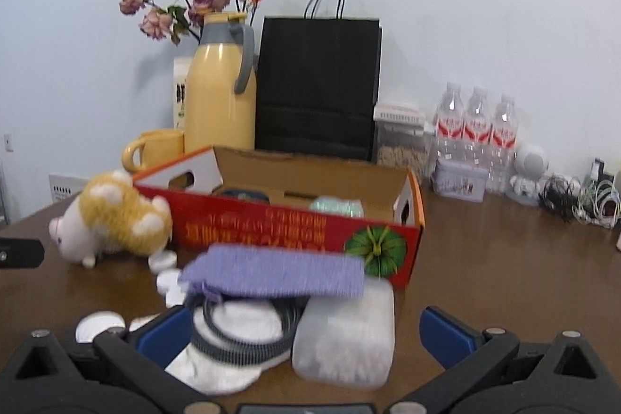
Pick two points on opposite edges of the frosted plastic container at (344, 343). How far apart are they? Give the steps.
Physical span ≈ 6.2 cm
Edges: (299, 322), (394, 337)
Apparent span = √((394 − 299)² + (337 − 322)²) = 96 px
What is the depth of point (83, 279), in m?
0.300
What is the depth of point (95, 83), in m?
0.931
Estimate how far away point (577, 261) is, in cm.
41.6
